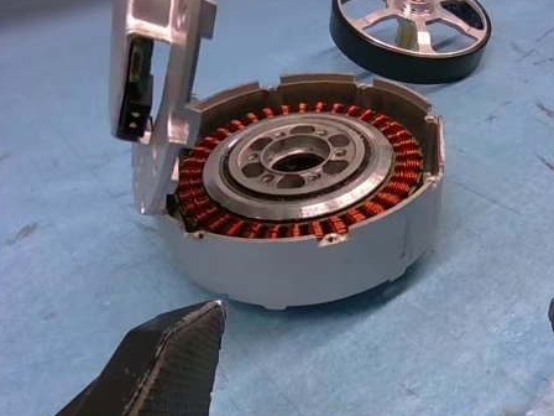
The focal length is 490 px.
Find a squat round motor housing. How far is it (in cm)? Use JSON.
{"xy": [291, 193], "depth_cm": 14.4}
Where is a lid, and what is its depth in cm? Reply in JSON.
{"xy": [167, 10], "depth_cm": 10.3}
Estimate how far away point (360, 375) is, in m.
0.131
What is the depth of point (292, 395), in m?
0.129
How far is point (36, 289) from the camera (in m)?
0.166
